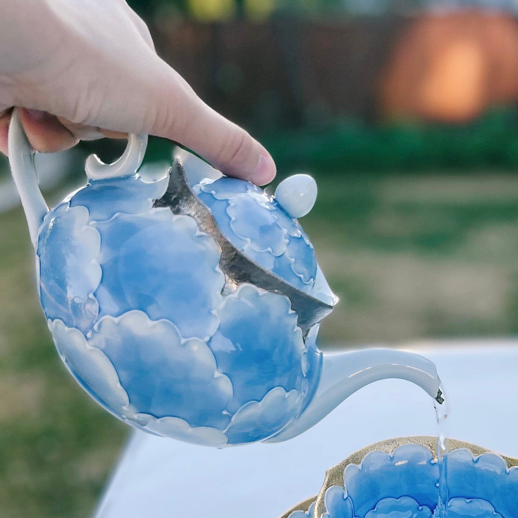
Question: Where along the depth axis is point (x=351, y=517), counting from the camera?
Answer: Approx. 51 centimeters

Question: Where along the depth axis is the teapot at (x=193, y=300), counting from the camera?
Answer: Approx. 46 centimeters

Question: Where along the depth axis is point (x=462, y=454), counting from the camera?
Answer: Approx. 53 centimeters

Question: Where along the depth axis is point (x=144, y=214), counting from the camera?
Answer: Approx. 47 centimeters

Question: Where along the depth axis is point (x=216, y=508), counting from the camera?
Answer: Approx. 60 centimeters

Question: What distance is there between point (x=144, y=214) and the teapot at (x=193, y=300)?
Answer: Approx. 4 centimeters

